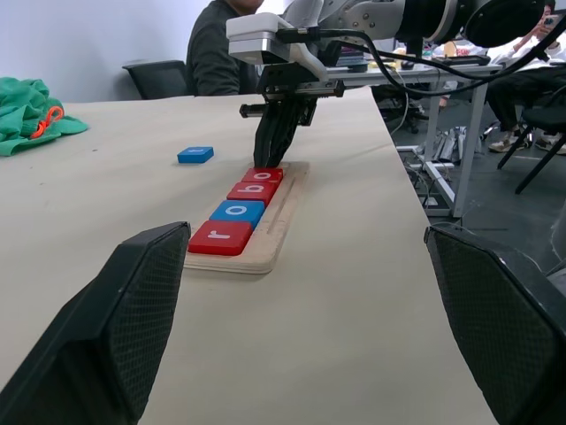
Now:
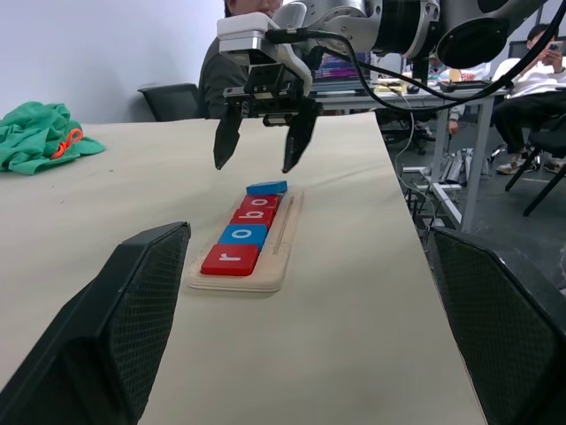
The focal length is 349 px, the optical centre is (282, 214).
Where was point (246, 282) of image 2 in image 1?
[234, 262]
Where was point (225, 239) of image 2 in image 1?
[218, 215]
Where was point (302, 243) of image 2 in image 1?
[297, 221]
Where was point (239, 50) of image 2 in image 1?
moved
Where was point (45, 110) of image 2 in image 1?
[21, 86]
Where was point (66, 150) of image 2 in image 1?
[46, 129]
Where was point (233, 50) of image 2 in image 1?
moved
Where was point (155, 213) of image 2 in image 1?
[140, 193]
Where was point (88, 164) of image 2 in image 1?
[70, 144]
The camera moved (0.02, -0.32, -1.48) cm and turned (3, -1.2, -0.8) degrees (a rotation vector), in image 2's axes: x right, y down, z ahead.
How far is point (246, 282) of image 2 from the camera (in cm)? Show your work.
In image 1: (234, 262)
Lens distortion: small
Without the rotation = (234, 262) rotated by (-3, 1.2, 0.8) degrees = (240, 280)
Shift in x = 240 - 246 = -6 px, too small to triangulate
Estimated depth: about 19.9 cm
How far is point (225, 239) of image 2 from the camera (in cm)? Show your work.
In image 1: (218, 215)
Lens distortion: small
Without the rotation = (218, 215) rotated by (-3, 1.2, 0.8) degrees = (225, 232)
Shift in y = 232 - 239 = -7 px, too small to triangulate
Estimated depth: about 23.6 cm
